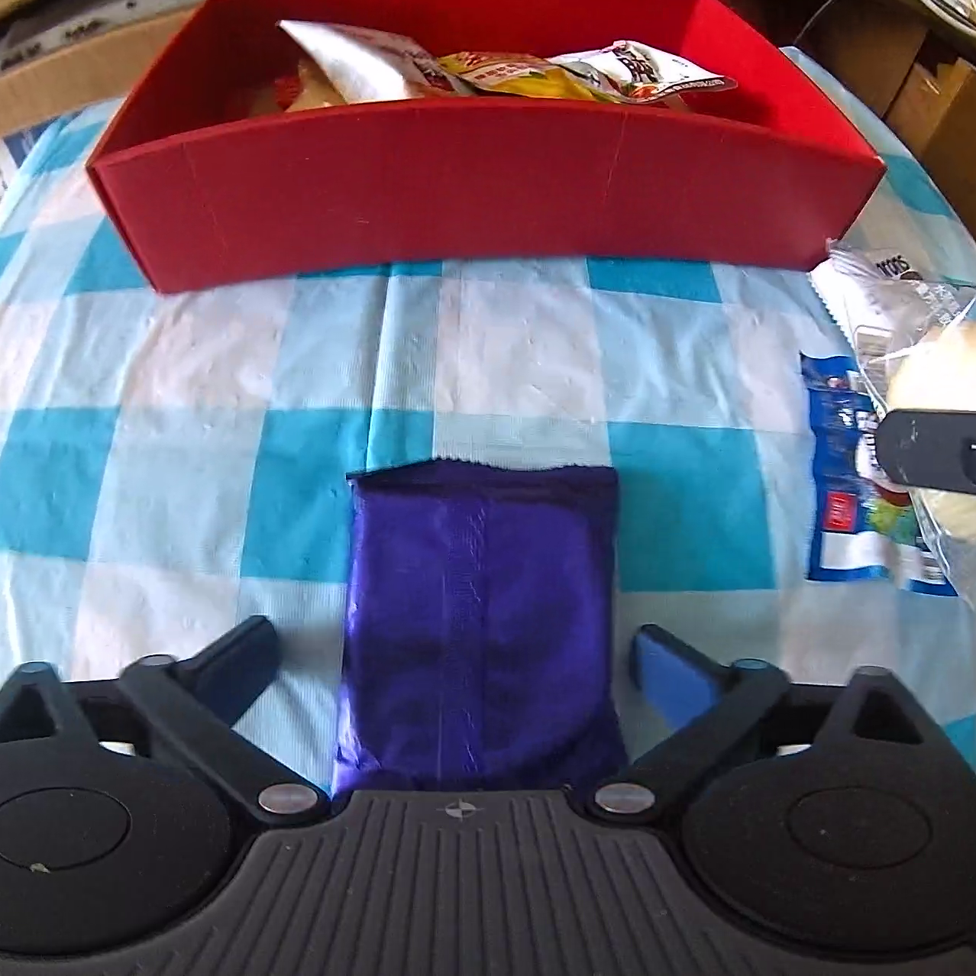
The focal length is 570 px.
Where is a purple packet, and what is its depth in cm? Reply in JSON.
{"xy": [480, 625], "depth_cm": 13.9}
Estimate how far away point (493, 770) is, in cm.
12.4
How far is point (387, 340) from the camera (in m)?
0.19
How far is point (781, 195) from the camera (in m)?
0.17
